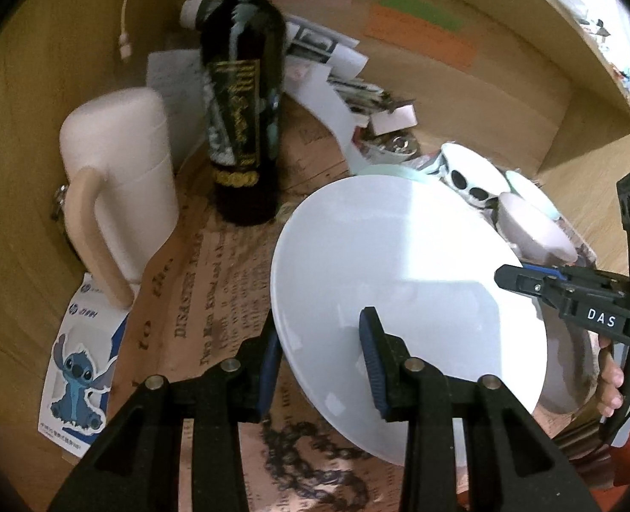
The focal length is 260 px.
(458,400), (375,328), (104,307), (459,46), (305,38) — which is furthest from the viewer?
(459,46)

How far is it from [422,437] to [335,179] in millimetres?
266

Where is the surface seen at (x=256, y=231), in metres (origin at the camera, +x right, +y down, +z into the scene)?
(-0.059, -0.024, 0.256)

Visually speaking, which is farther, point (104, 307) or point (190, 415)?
point (104, 307)

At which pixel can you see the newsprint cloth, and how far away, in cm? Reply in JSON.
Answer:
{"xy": [205, 313], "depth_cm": 18.9}

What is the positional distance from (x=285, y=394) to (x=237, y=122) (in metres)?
0.20

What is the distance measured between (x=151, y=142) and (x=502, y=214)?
0.38 meters

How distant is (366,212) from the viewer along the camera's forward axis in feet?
0.55

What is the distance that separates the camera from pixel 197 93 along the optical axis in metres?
0.21

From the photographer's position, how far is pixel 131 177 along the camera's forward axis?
0.407 feet

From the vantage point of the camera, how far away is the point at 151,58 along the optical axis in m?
0.15

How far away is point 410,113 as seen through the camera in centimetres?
32.9

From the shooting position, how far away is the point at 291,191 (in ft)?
0.94

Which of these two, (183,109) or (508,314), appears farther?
(183,109)

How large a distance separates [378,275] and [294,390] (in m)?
0.09

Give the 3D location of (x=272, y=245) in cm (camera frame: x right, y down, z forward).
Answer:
(-3.8, -1.0, 23.3)

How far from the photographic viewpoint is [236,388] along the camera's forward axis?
73 millimetres

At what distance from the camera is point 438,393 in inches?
2.48
